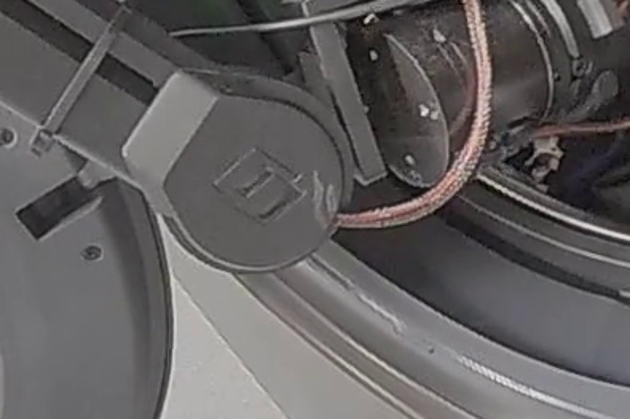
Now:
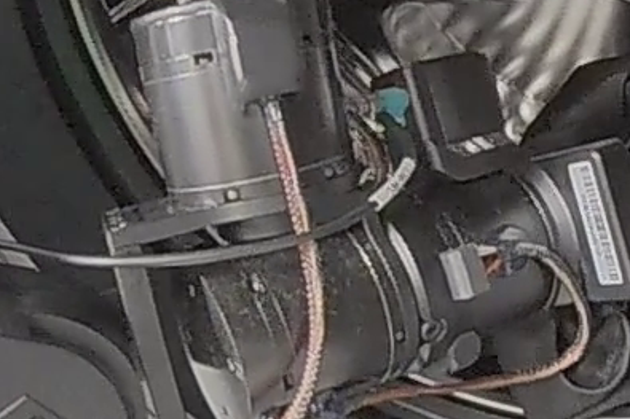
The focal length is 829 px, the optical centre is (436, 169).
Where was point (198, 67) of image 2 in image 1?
out of view
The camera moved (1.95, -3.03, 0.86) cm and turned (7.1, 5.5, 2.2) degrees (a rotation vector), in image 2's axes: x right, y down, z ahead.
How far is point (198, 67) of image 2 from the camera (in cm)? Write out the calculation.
Match in image 1: out of view, so can't triangulate
Depth by eye ≈ 20.6 cm
